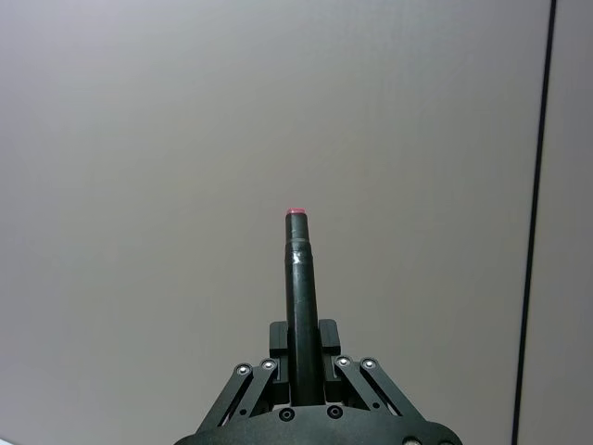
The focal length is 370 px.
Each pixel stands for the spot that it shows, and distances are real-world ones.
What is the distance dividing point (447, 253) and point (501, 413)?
0.415 ft

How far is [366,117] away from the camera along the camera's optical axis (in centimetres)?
31.3

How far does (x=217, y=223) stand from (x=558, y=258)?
291mm

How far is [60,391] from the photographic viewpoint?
0.45 metres

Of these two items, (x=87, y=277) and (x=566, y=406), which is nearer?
(x=566, y=406)

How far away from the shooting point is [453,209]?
289 mm

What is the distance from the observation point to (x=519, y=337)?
27.2 cm

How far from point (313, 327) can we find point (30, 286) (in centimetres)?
47.7

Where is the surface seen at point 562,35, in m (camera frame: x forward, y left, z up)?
(0.258, -0.192, 0.133)

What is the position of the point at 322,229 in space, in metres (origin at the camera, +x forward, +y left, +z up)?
(0.328, -0.026, -0.006)

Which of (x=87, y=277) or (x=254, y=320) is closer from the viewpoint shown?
(x=254, y=320)

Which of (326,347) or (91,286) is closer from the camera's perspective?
(326,347)

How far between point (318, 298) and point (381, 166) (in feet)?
0.42

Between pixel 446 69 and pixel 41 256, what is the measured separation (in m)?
0.50

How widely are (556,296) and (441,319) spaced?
0.08 meters

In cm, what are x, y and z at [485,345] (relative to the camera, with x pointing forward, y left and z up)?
(28.0, -14.8, -9.5)

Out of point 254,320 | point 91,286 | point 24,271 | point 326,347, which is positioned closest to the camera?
point 326,347

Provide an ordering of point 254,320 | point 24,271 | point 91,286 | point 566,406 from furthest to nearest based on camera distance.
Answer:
point 24,271, point 91,286, point 254,320, point 566,406

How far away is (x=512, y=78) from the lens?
27.0cm

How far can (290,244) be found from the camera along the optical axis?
0.17 metres

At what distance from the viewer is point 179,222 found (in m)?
0.39

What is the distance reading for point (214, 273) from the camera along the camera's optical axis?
370 millimetres

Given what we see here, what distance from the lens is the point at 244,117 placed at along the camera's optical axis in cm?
35.8
